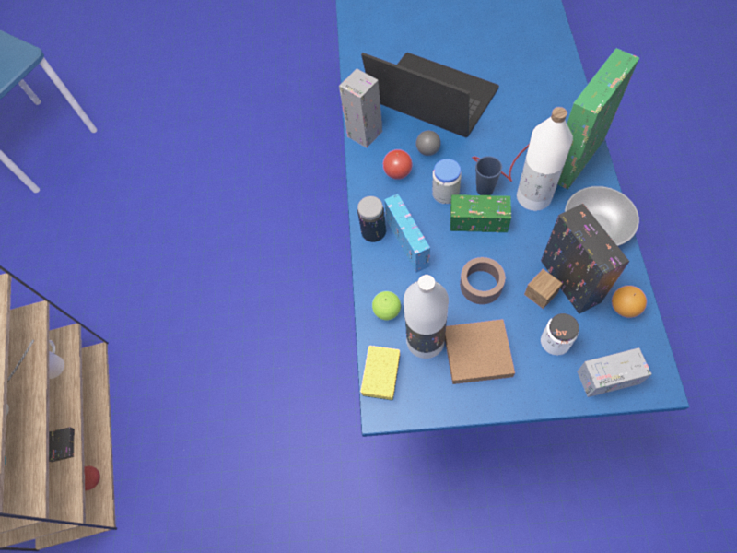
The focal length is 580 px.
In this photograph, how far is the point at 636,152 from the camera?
7.968 feet

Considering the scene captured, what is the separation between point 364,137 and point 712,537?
1.59 meters

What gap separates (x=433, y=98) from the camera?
1.52 metres

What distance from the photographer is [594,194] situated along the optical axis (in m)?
1.46

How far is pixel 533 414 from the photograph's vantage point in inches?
49.77

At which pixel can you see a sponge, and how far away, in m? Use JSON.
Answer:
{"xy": [380, 372], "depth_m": 1.299}

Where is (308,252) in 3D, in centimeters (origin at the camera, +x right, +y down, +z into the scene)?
(-24.2, -9.4, 234.2)

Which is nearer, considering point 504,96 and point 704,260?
point 504,96

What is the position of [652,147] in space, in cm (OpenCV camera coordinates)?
(118.5, -54.0, 243.4)

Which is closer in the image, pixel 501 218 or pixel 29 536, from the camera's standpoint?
pixel 501 218

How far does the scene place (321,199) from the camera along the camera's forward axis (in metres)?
2.45

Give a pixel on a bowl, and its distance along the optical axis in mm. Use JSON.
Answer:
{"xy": [609, 211], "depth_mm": 1461}

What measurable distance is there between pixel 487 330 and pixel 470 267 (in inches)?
6.23

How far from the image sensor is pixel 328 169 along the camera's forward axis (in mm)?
2519

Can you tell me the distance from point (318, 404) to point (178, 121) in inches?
59.61

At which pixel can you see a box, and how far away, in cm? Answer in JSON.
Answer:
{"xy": [596, 112], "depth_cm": 125.7}

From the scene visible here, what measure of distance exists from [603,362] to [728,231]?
1.38 metres

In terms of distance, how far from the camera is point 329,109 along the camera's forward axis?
2.67 metres

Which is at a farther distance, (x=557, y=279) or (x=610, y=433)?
(x=610, y=433)

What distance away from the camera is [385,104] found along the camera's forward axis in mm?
1672
